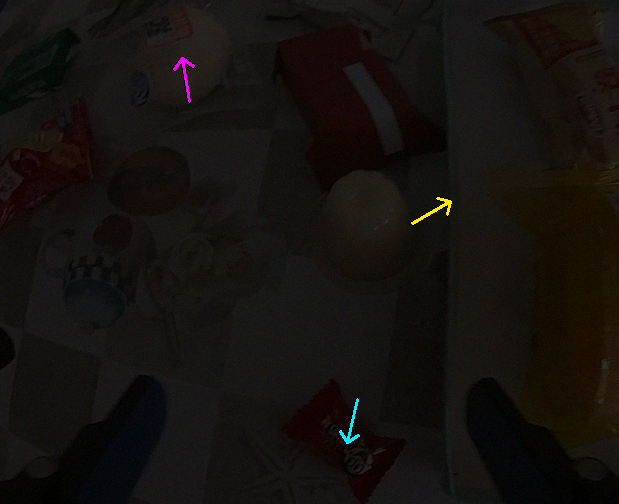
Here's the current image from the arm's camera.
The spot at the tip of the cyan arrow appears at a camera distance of 14cm.
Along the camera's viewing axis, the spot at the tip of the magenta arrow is 18cm out.
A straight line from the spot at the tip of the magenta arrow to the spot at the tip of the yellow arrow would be 14cm long.
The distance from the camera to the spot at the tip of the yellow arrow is 14cm.
